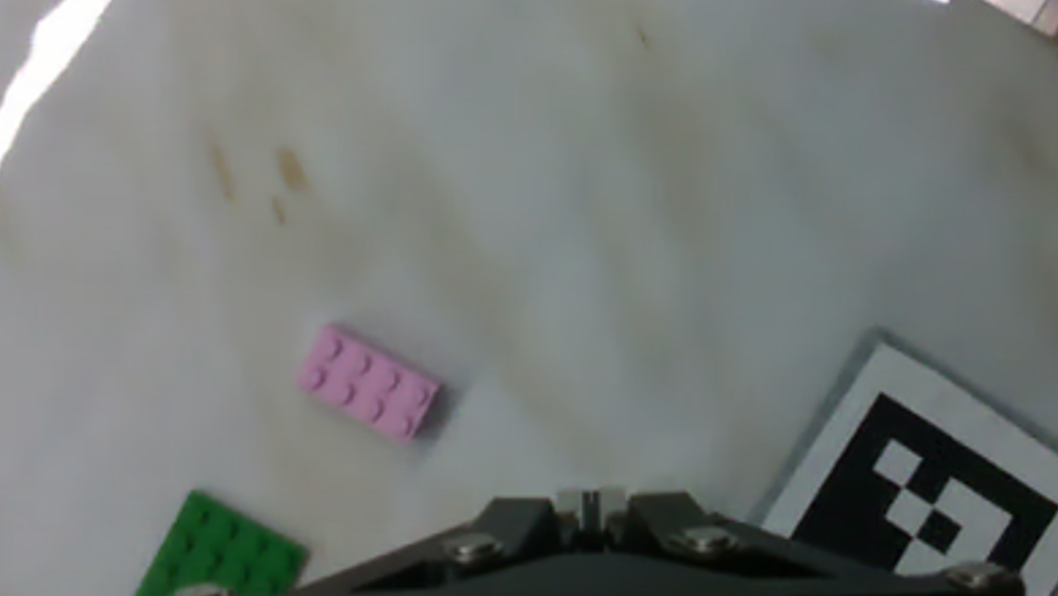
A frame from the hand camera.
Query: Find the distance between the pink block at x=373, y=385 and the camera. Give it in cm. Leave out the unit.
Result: 29.4
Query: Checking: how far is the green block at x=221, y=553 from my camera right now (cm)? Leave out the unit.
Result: 29.9
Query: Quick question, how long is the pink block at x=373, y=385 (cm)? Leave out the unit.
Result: 3.1
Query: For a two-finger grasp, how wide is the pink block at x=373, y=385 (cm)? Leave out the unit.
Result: 1.7
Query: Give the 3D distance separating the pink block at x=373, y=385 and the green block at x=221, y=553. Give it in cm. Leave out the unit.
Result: 5.6
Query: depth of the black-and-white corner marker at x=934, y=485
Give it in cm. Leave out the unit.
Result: 29.6
